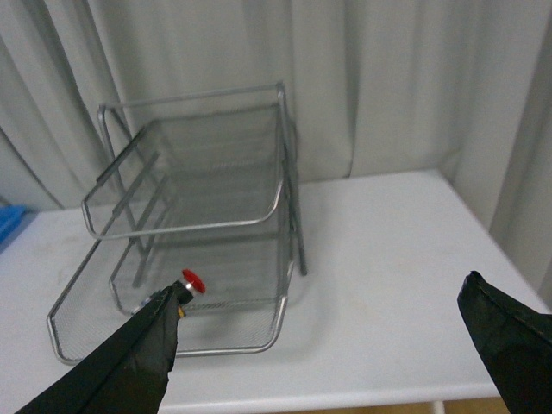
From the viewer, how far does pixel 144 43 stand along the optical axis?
55.1 centimetres

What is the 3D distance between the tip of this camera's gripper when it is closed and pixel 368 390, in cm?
35.6

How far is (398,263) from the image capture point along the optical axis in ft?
1.762

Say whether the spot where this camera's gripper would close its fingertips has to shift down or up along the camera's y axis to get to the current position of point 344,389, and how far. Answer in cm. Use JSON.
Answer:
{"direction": "down", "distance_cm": 18.4}

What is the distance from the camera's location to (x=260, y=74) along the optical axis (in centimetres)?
58.3

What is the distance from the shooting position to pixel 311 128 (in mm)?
638

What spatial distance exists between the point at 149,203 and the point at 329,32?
405 millimetres

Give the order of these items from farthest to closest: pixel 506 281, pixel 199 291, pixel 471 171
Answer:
pixel 471 171 > pixel 506 281 > pixel 199 291

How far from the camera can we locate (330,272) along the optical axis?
0.538m

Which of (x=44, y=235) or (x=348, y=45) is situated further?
(x=44, y=235)

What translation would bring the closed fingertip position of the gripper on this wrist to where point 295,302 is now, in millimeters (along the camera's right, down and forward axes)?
(20, 111, 401)

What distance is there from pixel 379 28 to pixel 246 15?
0.208m

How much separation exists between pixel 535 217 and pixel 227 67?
67.3 centimetres

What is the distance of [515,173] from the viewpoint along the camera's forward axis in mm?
669

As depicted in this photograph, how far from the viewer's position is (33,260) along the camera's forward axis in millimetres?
648

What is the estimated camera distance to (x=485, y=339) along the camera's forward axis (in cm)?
7.9

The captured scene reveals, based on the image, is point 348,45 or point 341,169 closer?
point 348,45

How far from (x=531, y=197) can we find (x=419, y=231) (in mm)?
286

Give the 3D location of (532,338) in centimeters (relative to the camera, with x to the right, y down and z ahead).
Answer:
(5.4, 2.7, 7.1)

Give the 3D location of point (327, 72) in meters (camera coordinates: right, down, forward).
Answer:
(0.086, -0.234, 0.575)

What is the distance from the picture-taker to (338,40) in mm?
544

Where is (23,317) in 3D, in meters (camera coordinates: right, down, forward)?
(-0.403, 0.170, 0.542)

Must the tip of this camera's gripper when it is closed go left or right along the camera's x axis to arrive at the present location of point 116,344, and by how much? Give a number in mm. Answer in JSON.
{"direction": "left", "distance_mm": 43}

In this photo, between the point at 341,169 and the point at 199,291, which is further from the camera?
the point at 341,169

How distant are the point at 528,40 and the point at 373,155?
29.0 cm

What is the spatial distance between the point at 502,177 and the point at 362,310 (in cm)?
39.7

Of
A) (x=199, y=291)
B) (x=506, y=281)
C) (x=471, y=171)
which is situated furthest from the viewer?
(x=471, y=171)
